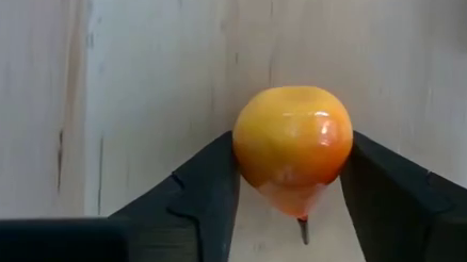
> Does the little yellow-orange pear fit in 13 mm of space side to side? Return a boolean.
false
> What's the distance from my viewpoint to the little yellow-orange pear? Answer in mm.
approx. 83 mm
